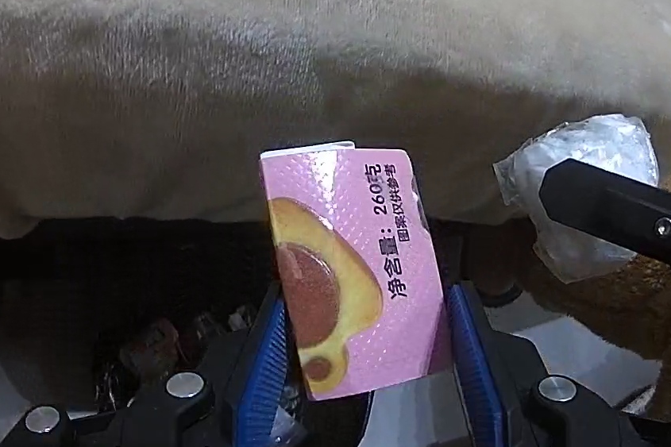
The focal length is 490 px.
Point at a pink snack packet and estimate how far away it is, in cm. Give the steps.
Pixel: (362, 289)
Edge pixels: (333, 144), (381, 387)
Size in pixels = sqrt((381 - 333)^2 + (387 - 144)^2) = 248 px
Actual size ≈ 6.0 cm
Depth = focal length * actual size / size in pixels = 490 * 6.0 / 248 = 11.9 cm
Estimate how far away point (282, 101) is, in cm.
17.6
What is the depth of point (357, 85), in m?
0.18
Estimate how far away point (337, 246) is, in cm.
11.4
